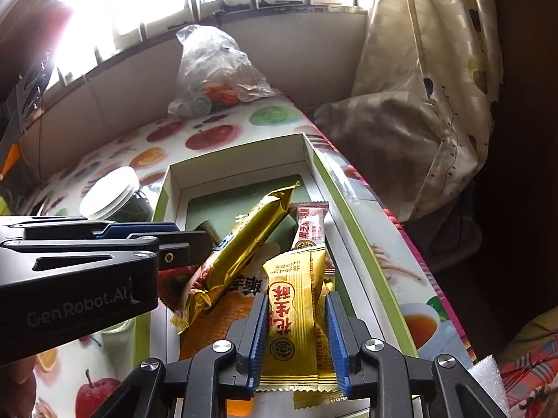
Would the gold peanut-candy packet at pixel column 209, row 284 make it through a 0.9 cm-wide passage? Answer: no
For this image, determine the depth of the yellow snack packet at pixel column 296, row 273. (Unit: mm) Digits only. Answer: 117
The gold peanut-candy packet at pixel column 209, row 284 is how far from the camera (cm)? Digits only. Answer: 13.8
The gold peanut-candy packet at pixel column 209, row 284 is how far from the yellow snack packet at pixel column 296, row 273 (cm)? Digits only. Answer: 5.8
